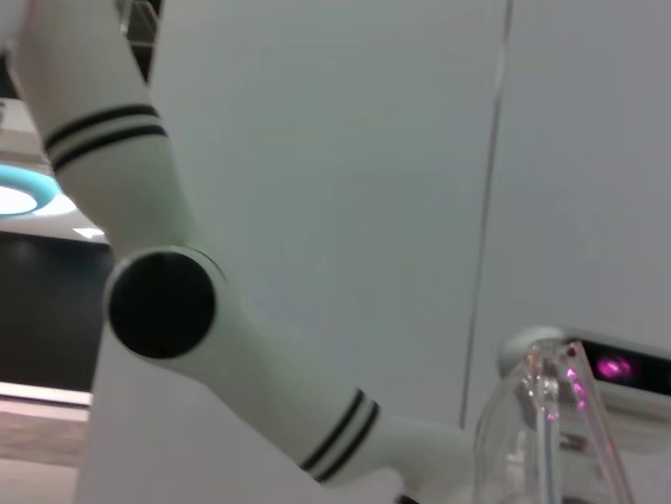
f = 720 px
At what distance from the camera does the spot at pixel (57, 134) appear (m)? About 0.374 meters from the camera.
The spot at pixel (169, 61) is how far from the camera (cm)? Maybe 76.1 centimeters.
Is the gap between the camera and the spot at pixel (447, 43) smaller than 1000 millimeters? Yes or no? Yes.
